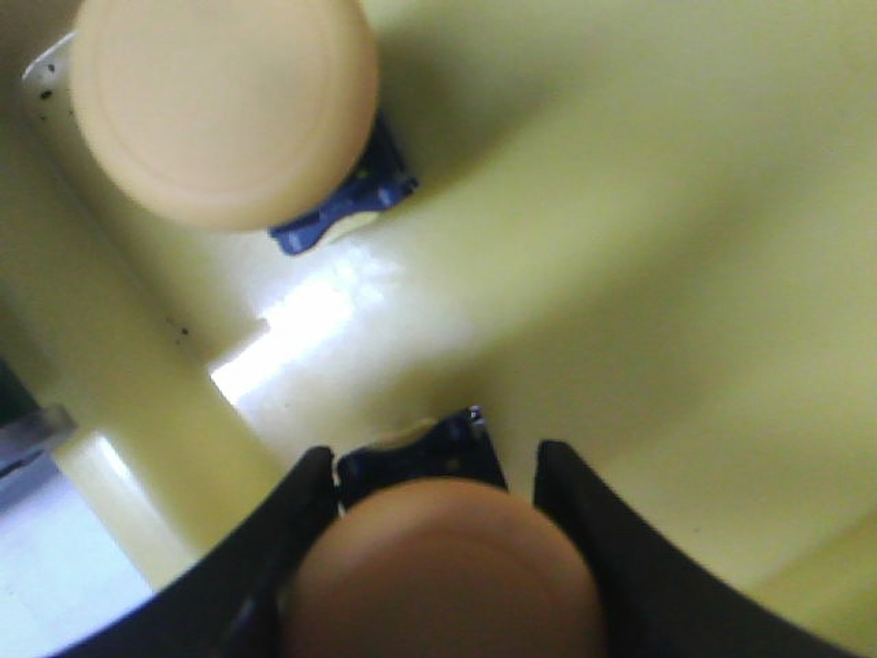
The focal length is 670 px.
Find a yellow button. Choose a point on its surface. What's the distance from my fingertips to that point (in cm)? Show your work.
Where the fingertips would meet: at (451, 498), depth: about 11.7 cm
Yellow button: at (226, 110), depth: about 8.5 cm
Forward = object depth - fingertip depth = 8.5 - 11.7 = -3.2 cm
Right of the fingertips: about -2.9 cm
Down from the fingertips: about -5.7 cm
Distance = sqrt(forward^2 + right^2 + down^2) = sqrt((-3.2)^2 + (-2.9)^2 + (-5.7)^2) = 7.2 cm
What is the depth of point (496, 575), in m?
0.08
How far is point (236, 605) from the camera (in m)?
0.07
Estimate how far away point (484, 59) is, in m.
0.16
